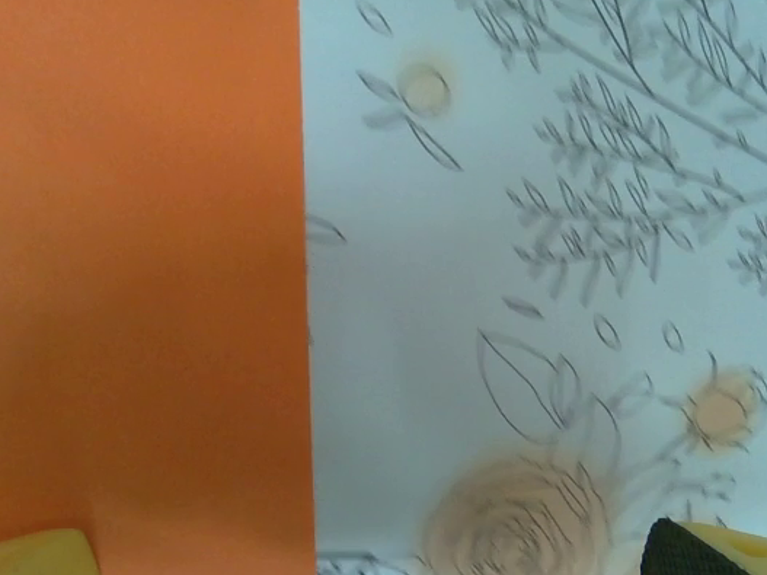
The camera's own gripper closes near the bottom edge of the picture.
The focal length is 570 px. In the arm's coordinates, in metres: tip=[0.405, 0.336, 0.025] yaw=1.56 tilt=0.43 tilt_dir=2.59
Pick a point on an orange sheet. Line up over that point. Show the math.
Orange sheet: pixel (104, 369)
Going straight down, the gripper lands at: (358, 526)
Gap right in the image: about -0.041 m
Gap up in the image: about 0.031 m
Image right, in the arm's axes = (cos(yaw), sin(yaw)) = (cos(1.56), sin(1.56)) = (0.011, 1.000)
Image up, in the arm's axes = (-sin(yaw), cos(yaw)) = (-1.000, 0.011)
Move = gap right * image right + gap up * image up = -0.041 * (0.011, 1.000) + 0.031 * (-1.000, 0.011) = (-0.031, -0.041) m
New position = tip + move = (0.405, 0.336) + (-0.031, -0.041) = (0.374, 0.295) m
Distance to move = sqrt((-0.031)^2 + (-0.041)^2) = 0.051 m
Lined up to begin with (within 0.02 m)? 0.051 >= 0.02, so no
